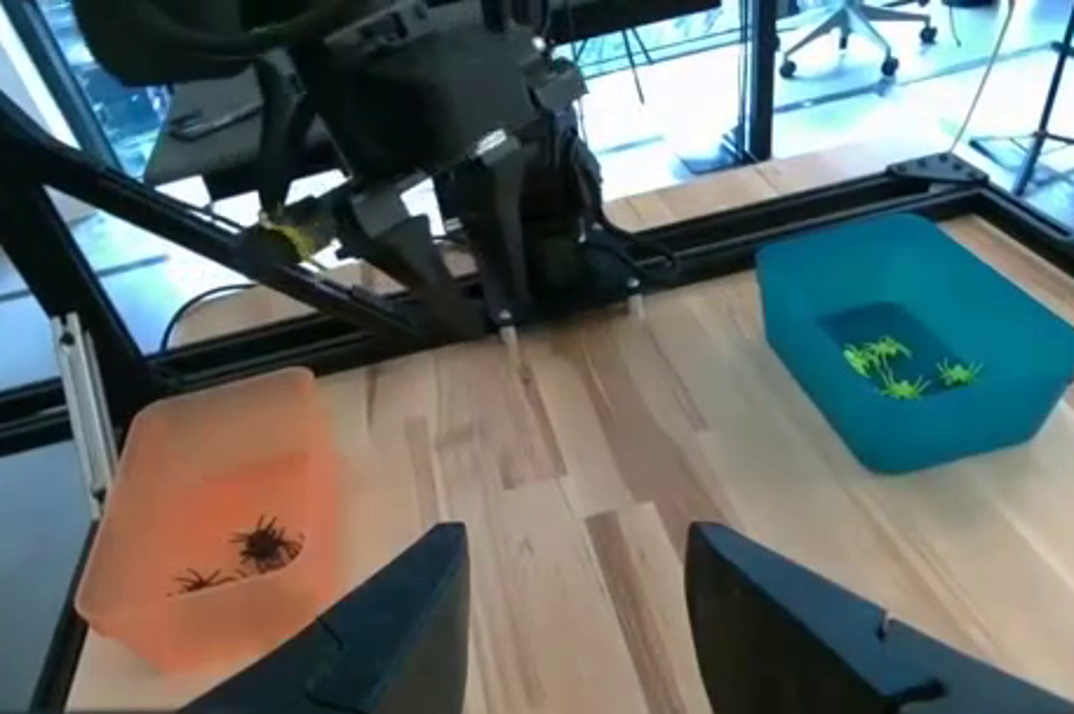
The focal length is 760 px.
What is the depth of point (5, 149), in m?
0.491
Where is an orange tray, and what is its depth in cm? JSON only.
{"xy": [198, 597], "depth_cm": 39.2}
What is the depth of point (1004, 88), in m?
2.931
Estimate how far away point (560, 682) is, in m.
0.391
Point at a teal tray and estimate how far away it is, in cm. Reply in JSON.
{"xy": [870, 280], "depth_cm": 57.2}
